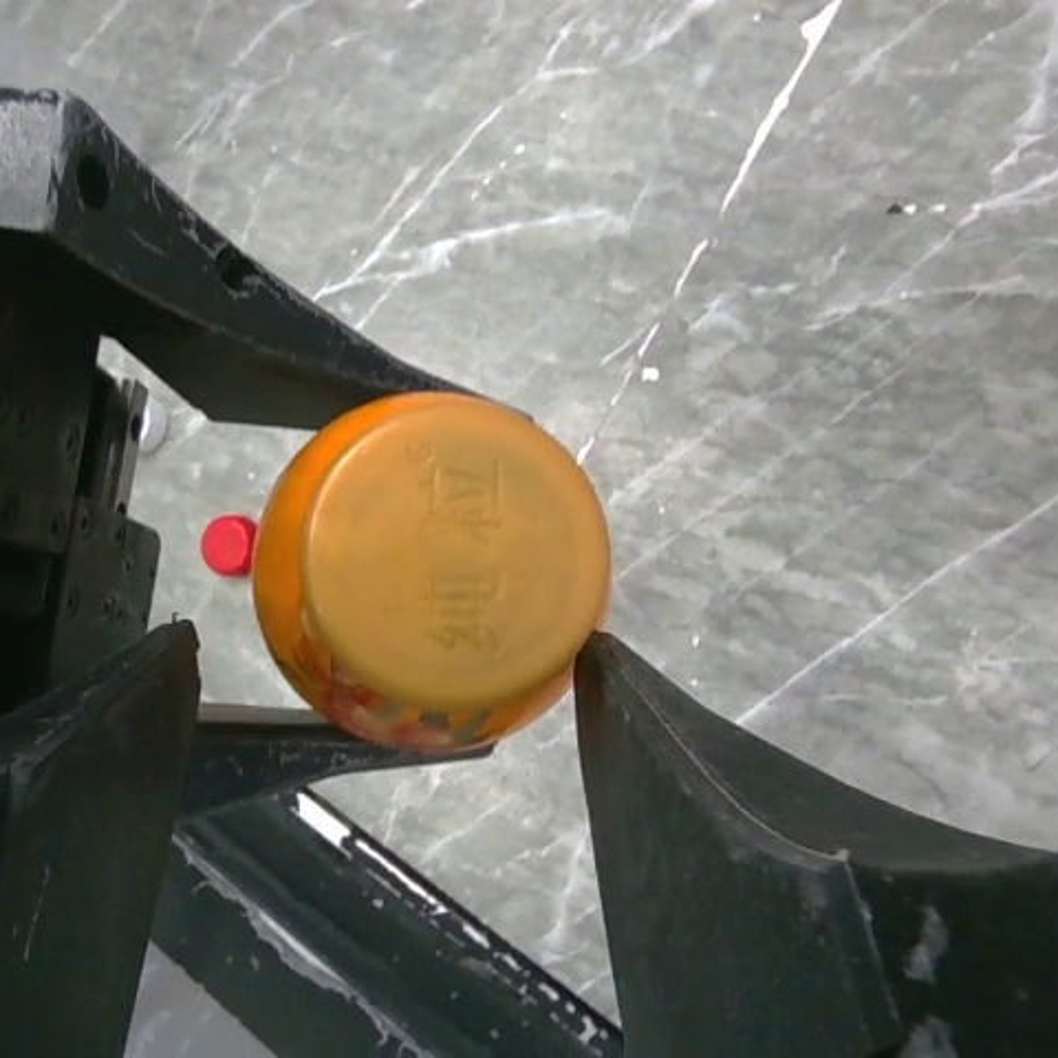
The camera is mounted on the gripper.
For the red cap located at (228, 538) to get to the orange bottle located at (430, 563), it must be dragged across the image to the right.
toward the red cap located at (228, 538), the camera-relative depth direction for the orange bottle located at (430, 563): farther
